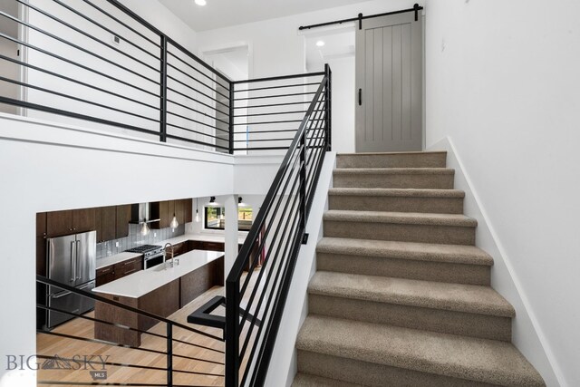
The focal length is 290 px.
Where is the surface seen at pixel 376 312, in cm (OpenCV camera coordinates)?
(46, 63, 154)

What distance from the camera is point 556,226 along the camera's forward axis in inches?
44.1

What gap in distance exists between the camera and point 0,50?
3.79 meters

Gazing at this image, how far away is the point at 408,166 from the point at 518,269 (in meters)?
1.53

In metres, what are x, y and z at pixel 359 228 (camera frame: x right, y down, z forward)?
(0.50, 0.25, 2.06)

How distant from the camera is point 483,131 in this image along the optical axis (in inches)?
75.6

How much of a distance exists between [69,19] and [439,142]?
167 inches

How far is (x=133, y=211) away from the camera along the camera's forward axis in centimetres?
640

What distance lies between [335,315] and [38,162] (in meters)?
1.70

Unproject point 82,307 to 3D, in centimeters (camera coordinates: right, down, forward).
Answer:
(-368, 203, 511)

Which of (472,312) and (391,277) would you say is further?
(391,277)

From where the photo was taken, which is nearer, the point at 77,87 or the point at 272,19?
the point at 77,87

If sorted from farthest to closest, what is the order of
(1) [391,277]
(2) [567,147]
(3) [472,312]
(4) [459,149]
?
(4) [459,149] → (1) [391,277] → (3) [472,312] → (2) [567,147]

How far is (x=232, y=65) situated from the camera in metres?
6.58

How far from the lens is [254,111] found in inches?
196

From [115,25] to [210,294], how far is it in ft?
17.0

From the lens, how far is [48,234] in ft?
15.1

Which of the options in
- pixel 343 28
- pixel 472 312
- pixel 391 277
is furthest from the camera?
pixel 343 28

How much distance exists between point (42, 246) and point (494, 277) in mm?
5831

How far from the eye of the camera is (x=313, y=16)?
14.3 feet

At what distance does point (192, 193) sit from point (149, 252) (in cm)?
443

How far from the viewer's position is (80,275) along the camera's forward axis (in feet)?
16.1

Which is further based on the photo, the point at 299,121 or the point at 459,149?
the point at 299,121
